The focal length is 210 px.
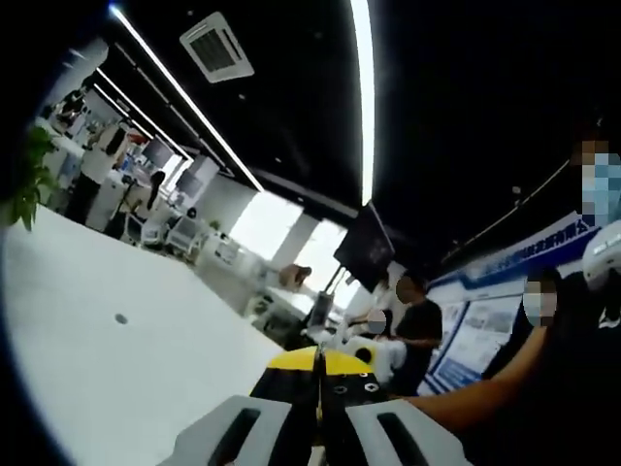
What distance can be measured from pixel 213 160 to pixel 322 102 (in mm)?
4747

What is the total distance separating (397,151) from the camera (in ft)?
7.422

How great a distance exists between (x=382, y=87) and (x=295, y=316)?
2.724 m

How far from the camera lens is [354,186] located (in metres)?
3.638

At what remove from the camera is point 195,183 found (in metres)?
3.034

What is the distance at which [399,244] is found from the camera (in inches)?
167.25

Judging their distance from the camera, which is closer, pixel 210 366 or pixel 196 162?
pixel 210 366

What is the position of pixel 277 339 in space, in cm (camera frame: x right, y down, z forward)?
(-54.7, 106.3, 236.2)

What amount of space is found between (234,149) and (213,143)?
3.861ft

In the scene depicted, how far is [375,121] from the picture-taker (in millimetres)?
1481

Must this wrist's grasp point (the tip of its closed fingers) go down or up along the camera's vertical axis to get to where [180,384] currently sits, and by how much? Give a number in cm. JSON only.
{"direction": "down", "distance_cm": 24.7}

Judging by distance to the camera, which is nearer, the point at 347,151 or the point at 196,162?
the point at 347,151

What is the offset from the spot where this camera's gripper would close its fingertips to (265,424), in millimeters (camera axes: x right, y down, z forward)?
(-14, 0, -81)

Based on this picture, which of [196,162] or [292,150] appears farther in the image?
[196,162]

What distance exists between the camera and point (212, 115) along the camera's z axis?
301.7 centimetres

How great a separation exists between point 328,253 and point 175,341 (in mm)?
4724

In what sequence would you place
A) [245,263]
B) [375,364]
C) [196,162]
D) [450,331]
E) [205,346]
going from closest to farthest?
1. [375,364]
2. [205,346]
3. [450,331]
4. [245,263]
5. [196,162]

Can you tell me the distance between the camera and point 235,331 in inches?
30.74

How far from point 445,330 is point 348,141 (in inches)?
116.77

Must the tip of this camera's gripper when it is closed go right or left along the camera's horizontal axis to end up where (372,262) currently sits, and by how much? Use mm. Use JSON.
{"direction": "right", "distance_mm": 315}

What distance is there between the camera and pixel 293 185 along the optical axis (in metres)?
4.566

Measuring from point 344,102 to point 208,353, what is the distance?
2.602m

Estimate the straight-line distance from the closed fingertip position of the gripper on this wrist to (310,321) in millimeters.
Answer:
1001

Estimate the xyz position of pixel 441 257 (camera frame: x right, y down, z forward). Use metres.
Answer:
(2.652, 0.091, 3.967)

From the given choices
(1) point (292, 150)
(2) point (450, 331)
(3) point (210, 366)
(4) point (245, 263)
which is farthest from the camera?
(4) point (245, 263)

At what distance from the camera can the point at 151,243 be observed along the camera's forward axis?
2001 millimetres

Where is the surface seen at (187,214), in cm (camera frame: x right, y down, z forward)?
(-211.0, -62.5, 271.9)
